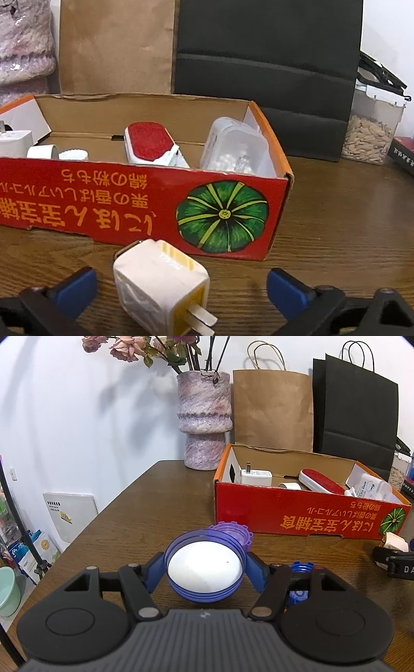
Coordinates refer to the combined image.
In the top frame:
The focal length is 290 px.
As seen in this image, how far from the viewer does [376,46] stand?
43.7cm

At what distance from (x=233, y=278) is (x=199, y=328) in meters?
0.060

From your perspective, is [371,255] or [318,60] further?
[318,60]

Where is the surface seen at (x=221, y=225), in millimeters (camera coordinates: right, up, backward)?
(10, -38, -184)

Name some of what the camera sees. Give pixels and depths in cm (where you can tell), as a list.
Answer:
- seed jar (370, 134): 39.8 cm
- red lint brush (150, 144): 30.5 cm
- clear container (234, 151)
- white charger (12, 144): 25.0 cm
- red cardboard box (106, 203): 18.0 cm

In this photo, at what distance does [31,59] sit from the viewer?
36.7cm

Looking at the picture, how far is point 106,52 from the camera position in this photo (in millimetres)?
393

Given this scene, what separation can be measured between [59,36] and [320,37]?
0.411 m

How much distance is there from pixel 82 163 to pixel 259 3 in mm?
310

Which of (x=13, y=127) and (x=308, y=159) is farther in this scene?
(x=308, y=159)

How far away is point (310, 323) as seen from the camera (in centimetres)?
6.6

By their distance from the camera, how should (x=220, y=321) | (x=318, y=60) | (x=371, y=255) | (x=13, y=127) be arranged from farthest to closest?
(x=318, y=60) → (x=13, y=127) → (x=371, y=255) → (x=220, y=321)

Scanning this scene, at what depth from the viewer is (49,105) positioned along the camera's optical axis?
377 mm

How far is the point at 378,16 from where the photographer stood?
0.409 m

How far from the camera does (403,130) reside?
0.502 m

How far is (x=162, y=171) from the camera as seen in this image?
0.549ft

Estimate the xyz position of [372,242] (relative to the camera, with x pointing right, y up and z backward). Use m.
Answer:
(0.159, -0.065, -0.232)

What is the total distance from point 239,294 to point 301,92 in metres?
0.295
